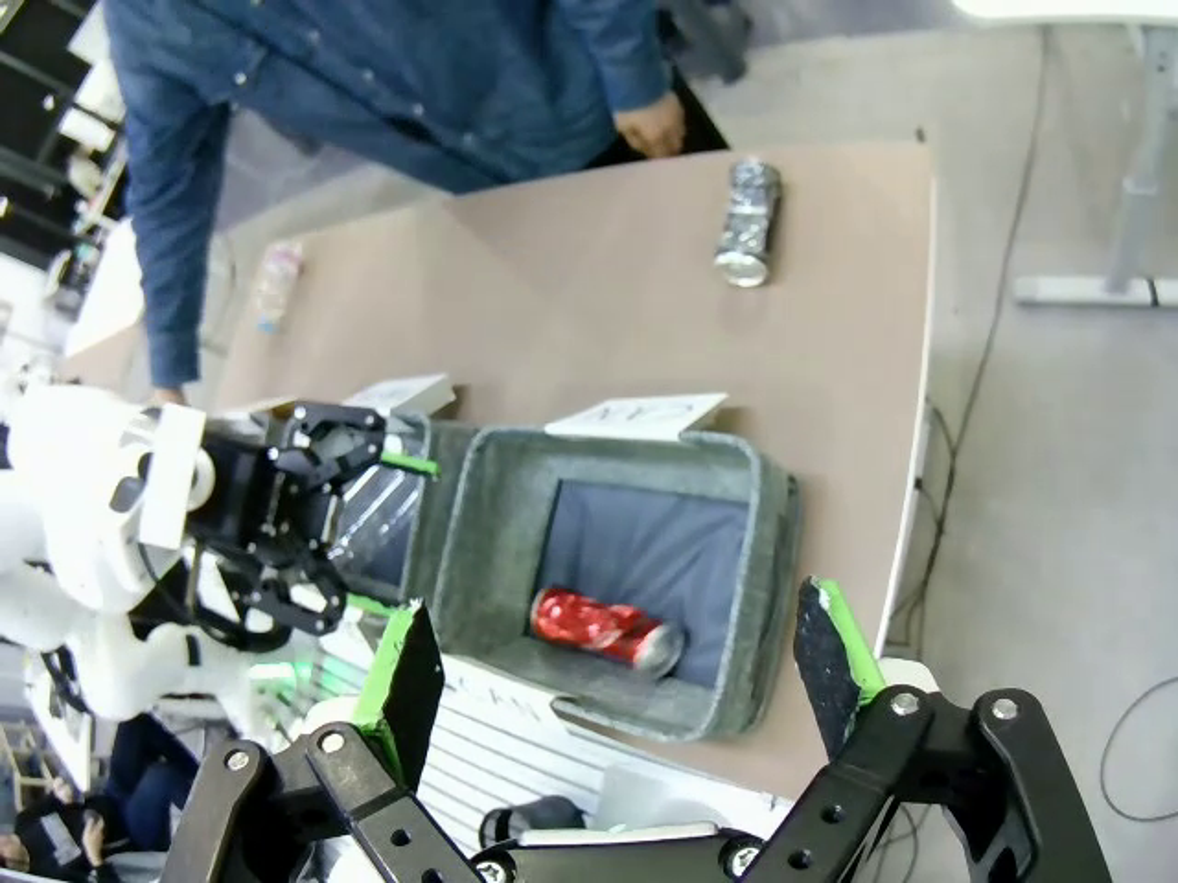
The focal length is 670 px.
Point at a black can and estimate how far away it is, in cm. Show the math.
Pixel: (748, 221)
Edge pixels: (725, 219), (773, 226)
Apparent size = sqrt((773 - 725)**2 + (226 - 219)**2) = 49 px
True size ~ 4.5 cm
Depth = focal length * true size / apparent size = 670 * 4.5 / 49 = 61.5 cm
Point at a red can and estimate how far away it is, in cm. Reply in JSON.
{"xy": [599, 628], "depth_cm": 55.3}
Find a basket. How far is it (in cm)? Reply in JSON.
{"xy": [477, 534], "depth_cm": 62.9}
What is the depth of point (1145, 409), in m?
1.03
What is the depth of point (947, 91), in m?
1.41
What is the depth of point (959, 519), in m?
1.22
